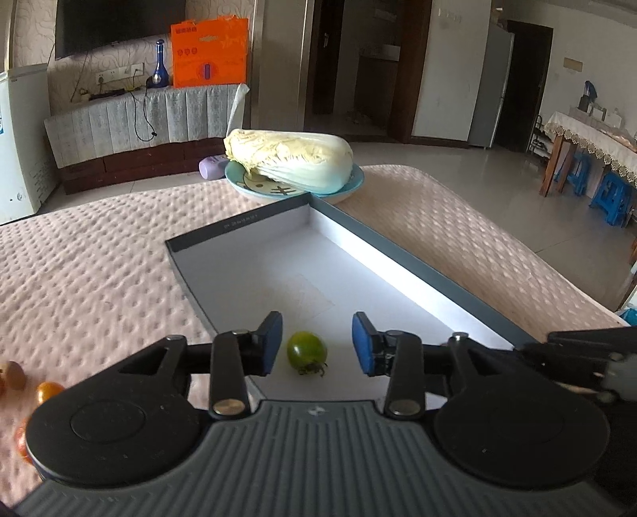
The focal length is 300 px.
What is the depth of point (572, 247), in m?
1.458
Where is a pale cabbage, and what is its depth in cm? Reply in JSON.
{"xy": [291, 161], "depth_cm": 38.4}
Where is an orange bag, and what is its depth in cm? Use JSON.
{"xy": [209, 52], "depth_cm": 121.0}
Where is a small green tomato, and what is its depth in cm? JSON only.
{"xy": [307, 352], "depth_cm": 18.2}
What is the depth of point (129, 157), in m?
1.363
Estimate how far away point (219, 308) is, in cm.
23.9
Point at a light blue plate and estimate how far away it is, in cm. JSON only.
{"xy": [350, 187], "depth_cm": 40.3}
